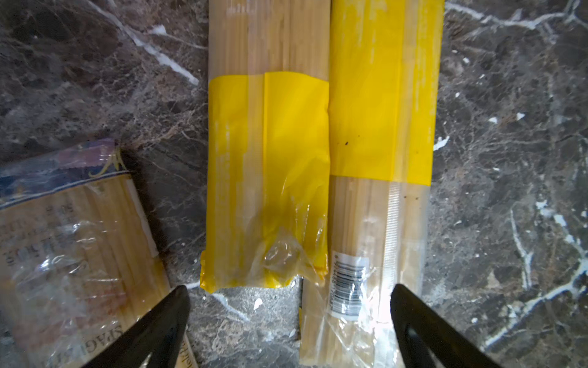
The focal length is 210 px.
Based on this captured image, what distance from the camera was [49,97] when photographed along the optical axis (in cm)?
13.4

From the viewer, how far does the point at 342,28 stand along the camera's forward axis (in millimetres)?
136

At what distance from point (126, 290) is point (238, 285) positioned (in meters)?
0.064

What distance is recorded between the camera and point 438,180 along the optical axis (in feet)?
0.567

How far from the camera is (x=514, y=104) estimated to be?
182mm

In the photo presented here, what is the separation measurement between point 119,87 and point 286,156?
12.4 cm

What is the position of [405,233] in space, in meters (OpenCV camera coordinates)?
(0.073, 0.033, 0.130)

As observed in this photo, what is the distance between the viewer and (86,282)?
0.372ft

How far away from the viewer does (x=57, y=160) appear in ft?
0.378

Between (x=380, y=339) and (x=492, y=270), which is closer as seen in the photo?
(x=380, y=339)

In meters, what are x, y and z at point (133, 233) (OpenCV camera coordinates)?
(-0.095, 0.032, 0.126)

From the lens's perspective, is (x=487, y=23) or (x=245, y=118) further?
(x=487, y=23)

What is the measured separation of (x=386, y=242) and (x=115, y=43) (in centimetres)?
21.7

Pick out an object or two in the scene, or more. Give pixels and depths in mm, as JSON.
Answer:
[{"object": "marble floor", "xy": [509, 160], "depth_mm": 182}]

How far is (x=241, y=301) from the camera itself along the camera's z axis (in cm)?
15.2

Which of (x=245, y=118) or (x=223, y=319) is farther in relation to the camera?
(x=223, y=319)

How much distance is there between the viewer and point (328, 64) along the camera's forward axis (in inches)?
5.29

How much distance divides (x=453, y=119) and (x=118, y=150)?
0.826 ft
